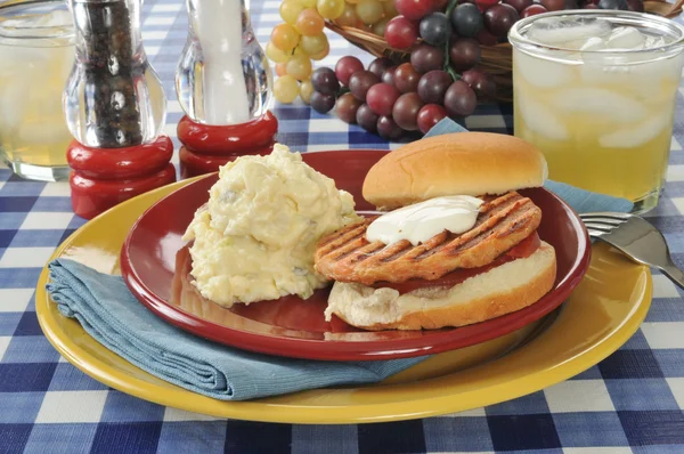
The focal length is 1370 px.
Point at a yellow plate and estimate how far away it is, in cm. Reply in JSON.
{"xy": [405, 390], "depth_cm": 59.7}
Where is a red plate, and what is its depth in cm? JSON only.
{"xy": [306, 317], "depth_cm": 67.0}
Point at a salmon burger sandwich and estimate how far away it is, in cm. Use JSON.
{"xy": [442, 237], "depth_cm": 64.1}
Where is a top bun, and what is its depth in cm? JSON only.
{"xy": [453, 169], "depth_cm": 69.5}
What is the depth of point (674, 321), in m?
0.691
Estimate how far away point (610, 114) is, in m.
0.789
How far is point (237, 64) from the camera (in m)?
0.854
